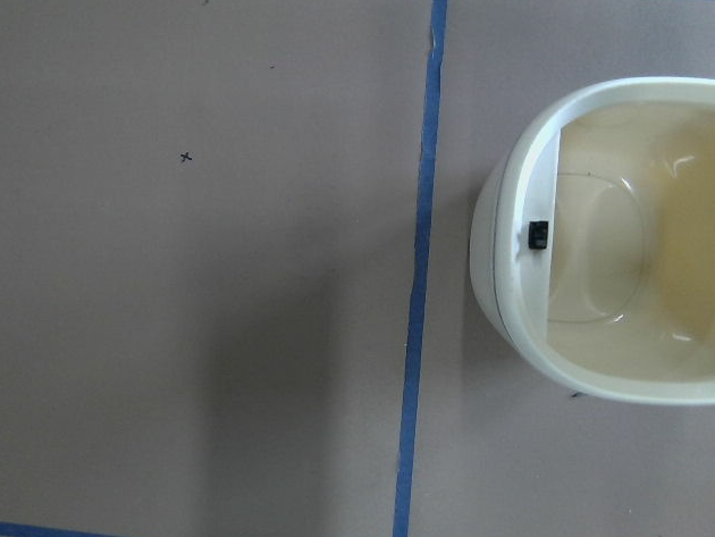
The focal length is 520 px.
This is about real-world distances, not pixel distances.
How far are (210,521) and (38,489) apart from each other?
0.13m

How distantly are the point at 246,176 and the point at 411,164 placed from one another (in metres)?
0.11

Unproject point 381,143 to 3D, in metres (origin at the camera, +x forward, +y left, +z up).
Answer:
(0.356, -0.017, 0.085)

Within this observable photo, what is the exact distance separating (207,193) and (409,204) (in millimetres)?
141

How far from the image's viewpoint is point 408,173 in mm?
355

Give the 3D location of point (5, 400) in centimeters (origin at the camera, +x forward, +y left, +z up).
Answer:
(38.2, 25.7, -9.6)

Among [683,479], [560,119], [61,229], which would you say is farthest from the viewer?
[61,229]

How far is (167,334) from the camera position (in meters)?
0.37

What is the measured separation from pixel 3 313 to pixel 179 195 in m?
0.16

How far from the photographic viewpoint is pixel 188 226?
368 mm

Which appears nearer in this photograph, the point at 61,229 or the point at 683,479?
the point at 683,479

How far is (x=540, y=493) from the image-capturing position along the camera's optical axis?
0.35 meters

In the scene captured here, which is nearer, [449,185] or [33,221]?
[449,185]

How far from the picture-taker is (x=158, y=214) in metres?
0.37

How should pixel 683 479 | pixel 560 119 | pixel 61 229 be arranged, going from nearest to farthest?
pixel 560 119 < pixel 683 479 < pixel 61 229

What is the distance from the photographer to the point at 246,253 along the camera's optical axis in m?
0.36

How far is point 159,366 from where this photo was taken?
37.2cm

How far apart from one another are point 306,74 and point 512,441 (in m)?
0.28

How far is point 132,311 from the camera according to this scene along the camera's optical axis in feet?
1.22

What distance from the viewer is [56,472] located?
380 millimetres

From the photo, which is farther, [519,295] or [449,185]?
[449,185]

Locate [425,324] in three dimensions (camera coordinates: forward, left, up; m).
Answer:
(0.357, -0.046, -0.038)

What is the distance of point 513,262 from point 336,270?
16.4 cm
